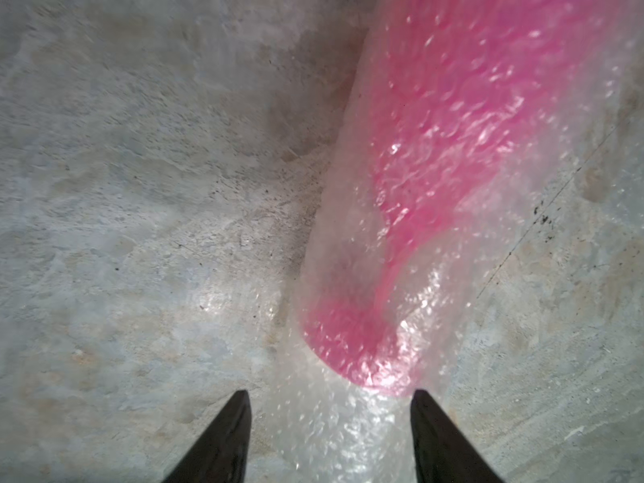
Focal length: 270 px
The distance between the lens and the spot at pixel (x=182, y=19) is 5.4 in.
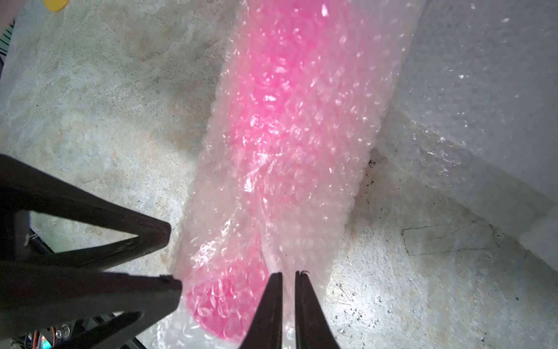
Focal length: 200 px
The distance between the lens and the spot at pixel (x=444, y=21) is 5.5 in.
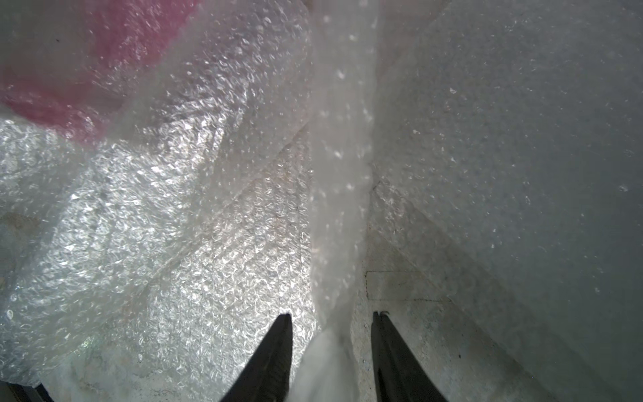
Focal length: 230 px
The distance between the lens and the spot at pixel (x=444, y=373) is 5.6 in.
